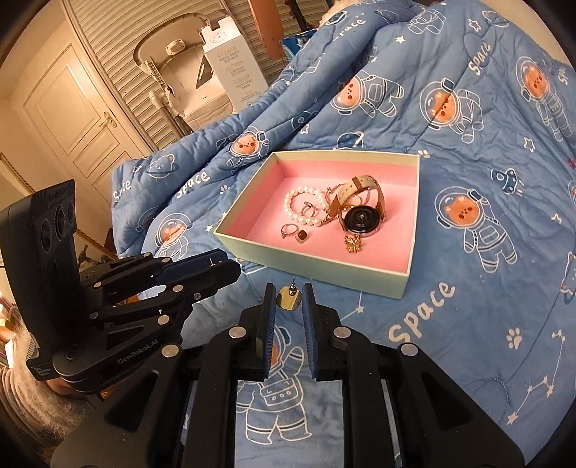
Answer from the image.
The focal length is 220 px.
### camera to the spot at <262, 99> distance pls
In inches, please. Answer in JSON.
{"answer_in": 14.8}

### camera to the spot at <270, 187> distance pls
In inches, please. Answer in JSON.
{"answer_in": 12.2}

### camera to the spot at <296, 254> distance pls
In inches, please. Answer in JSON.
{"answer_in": 7.2}

